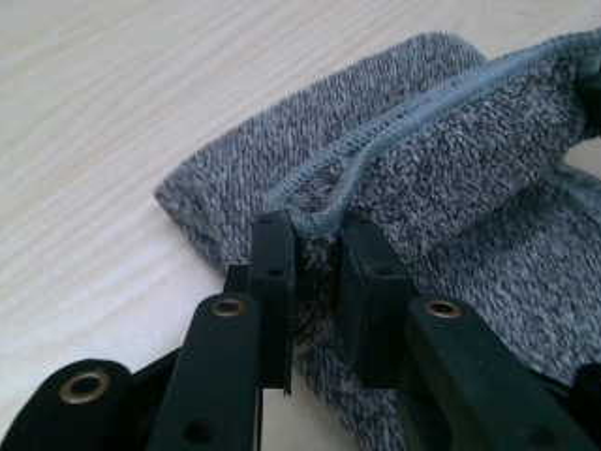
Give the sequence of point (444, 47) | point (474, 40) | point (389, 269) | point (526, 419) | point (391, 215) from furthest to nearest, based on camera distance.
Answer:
point (474, 40), point (444, 47), point (391, 215), point (389, 269), point (526, 419)

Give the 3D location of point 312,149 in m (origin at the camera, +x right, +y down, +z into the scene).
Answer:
(0.004, -0.027, 0.143)

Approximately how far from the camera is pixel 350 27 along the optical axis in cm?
23.7

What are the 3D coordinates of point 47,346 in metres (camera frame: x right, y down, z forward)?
(-0.092, 0.044, 0.142)

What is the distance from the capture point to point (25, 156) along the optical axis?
18.9cm

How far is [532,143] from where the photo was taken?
0.11m

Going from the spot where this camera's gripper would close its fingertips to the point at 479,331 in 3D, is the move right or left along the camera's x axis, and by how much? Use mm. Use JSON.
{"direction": "right", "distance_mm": 25}

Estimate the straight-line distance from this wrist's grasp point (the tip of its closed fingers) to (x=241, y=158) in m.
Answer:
0.04

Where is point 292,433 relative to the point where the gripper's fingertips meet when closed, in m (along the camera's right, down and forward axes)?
(-0.006, 0.064, 0.017)

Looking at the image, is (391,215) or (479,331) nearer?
(479,331)

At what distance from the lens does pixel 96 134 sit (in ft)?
0.64

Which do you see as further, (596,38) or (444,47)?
(444,47)

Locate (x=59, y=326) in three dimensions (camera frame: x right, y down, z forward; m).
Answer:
(-0.090, 0.038, 0.147)

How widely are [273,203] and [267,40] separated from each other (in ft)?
0.54

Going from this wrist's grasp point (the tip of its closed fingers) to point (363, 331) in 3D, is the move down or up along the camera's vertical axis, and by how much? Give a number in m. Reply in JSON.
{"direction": "down", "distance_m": 0.018}

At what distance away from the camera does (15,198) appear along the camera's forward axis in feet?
0.58

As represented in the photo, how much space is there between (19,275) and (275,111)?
0.12m

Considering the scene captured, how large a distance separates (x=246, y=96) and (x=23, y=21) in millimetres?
166

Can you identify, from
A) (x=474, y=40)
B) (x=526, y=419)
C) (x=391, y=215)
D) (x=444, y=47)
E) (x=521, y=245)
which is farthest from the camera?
(x=474, y=40)

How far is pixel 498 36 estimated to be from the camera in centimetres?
23.0

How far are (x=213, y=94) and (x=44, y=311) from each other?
0.13m

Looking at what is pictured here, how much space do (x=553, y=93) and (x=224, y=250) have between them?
0.323ft

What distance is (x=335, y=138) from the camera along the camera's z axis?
5.77 inches

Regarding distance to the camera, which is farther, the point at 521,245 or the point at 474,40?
the point at 474,40

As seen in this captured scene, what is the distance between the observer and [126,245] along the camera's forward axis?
0.538ft

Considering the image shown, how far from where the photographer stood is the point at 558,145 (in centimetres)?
11.3

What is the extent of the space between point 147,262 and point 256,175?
0.06 meters
